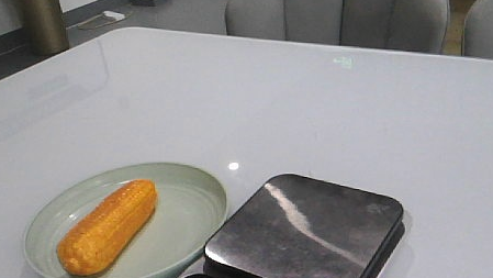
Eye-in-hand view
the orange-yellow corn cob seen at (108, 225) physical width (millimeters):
46
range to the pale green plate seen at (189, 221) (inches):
21
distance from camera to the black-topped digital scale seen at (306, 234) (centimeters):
45
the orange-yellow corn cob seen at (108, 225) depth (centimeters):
49
